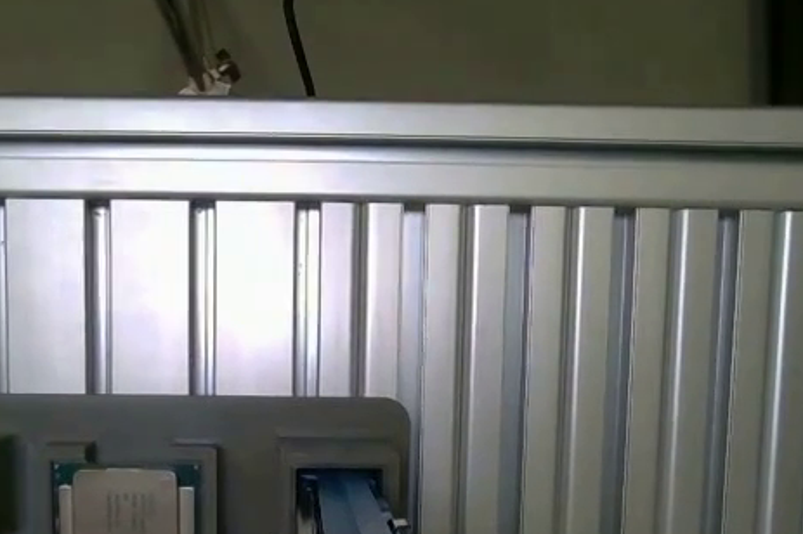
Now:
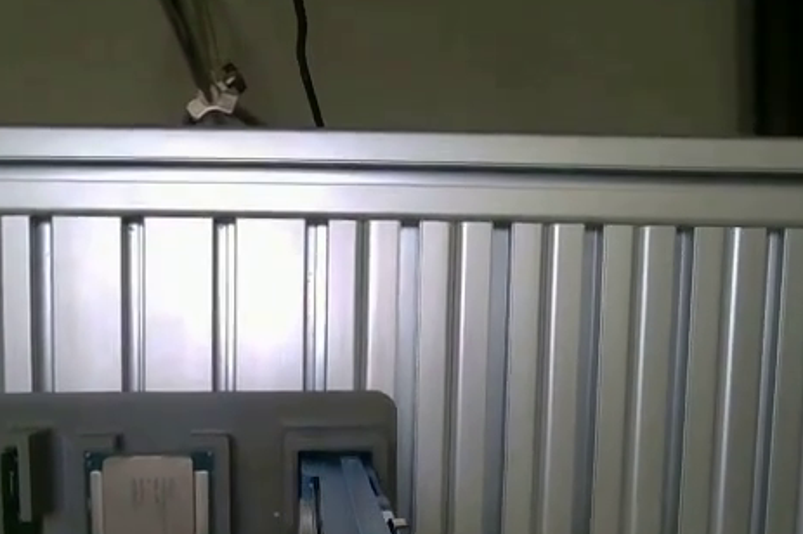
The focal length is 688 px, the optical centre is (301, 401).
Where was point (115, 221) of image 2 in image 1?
[78, 204]
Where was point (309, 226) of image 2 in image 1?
[299, 210]
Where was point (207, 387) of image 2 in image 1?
[184, 391]
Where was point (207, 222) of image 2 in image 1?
[183, 206]
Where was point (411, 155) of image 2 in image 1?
[416, 127]
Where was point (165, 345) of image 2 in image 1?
[136, 346]
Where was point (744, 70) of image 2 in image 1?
[758, 58]
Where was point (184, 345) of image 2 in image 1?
[158, 346]
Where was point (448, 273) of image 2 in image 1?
[458, 262]
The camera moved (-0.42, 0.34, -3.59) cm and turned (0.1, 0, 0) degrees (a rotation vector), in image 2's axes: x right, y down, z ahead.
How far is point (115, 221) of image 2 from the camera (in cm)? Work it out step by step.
In image 1: (78, 204)
Lens distortion: small
With the camera's turn undone = (78, 204) rotated by (-0.1, 0, 0) degrees = (78, 205)
Parallax in x = 78 - 115 = -37 px
Pixels from centre = 78 - 301 = -223 px
Depth = (focal length * move right - pixels from centre * move ahead) / parallax = (688 * (-0.42) - (-223) * (-3.59)) / (-37) = (-288.96 - 800.57) / (-37) = -1089.53 / (-37) = 29.4 cm
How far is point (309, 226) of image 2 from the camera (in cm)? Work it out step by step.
In image 1: (299, 210)
Lens distortion: small
With the camera's turn undone = (299, 210) rotated by (-0.1, 0, 0) degrees = (299, 211)
Parallax in y = 211 - 226 = -15 px
Pixels from centre = 211 - 401 = -190 px
Depth = (focal length * move down - pixels from centre * move ahead) / parallax = (688 * 0.34 - (-190) * (-3.59)) / (-15) = (233.92 - 682.1) / (-15) = -448.18 / (-15) = 29.9 cm
